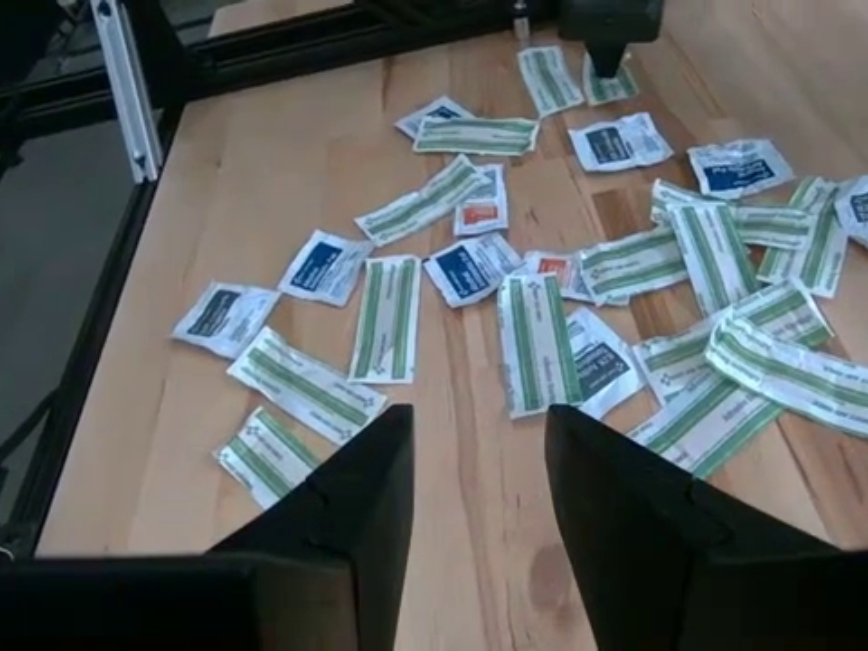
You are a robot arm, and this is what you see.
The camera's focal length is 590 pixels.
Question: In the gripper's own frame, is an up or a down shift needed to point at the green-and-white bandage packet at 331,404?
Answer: down

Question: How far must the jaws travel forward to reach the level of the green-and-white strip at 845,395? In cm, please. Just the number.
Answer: 13

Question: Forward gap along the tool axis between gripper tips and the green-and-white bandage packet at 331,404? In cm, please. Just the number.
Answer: 18

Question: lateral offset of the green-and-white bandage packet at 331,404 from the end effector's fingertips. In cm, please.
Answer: 6 to the left

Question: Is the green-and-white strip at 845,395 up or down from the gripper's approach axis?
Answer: down

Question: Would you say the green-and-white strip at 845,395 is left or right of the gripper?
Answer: right

